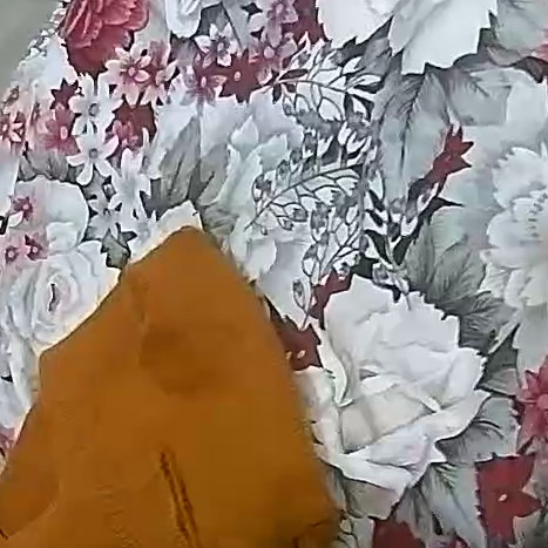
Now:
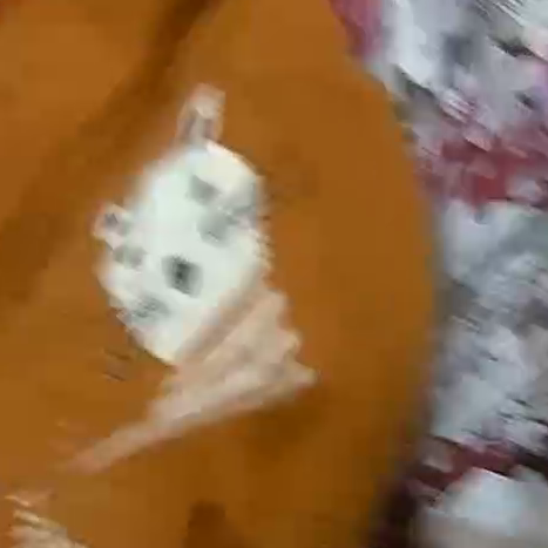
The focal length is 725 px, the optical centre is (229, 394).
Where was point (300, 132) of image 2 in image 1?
out of view
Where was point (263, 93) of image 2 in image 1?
out of view
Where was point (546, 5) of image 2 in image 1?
out of view
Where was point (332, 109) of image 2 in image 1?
out of view
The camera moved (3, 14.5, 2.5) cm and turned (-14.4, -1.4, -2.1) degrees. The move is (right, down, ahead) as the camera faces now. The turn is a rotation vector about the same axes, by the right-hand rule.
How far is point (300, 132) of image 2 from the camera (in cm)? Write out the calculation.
In image 1: out of view, so can't triangulate
Depth by eye ≈ 17.5 cm
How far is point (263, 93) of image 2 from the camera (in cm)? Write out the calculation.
In image 1: out of view, so can't triangulate
Depth by eye ≈ 18.5 cm
